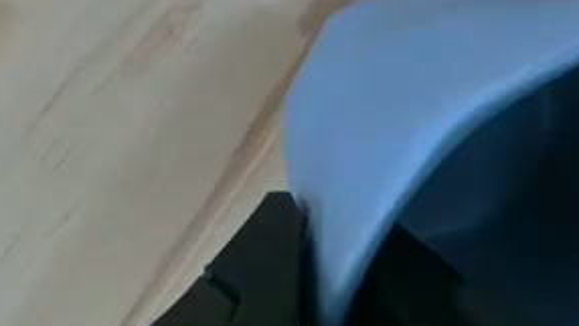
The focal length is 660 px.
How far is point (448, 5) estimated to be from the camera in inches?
4.56

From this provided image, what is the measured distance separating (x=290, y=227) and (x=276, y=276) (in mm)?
16

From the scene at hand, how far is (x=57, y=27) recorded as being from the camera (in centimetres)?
19.6

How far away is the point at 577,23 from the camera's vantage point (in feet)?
0.255

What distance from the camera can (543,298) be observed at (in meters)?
0.142

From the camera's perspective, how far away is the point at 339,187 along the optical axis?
94 millimetres

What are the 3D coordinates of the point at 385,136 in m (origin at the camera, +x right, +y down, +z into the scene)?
(0.013, -0.004, 0.088)

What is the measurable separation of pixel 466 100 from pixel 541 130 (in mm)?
91

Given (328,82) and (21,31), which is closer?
(328,82)

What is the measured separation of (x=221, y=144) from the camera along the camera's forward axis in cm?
21.3

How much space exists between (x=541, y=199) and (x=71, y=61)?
0.455 ft

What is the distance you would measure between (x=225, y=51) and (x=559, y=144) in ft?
0.337

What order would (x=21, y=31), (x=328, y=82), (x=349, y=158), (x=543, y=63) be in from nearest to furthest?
(x=543, y=63), (x=349, y=158), (x=328, y=82), (x=21, y=31)

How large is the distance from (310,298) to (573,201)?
9.3cm

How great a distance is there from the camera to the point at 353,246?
7.8 centimetres

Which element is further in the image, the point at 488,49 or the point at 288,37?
the point at 288,37

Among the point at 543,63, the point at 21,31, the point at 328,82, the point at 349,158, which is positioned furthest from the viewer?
the point at 21,31

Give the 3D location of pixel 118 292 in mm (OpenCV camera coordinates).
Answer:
(-56, 42, 214)

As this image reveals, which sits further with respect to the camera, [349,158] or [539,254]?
[539,254]

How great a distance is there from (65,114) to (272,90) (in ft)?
0.216

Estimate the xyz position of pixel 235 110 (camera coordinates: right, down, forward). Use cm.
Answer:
(-1.8, -1.7, 21.2)

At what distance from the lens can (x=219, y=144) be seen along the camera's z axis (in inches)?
8.37

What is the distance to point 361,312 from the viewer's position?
7.7cm
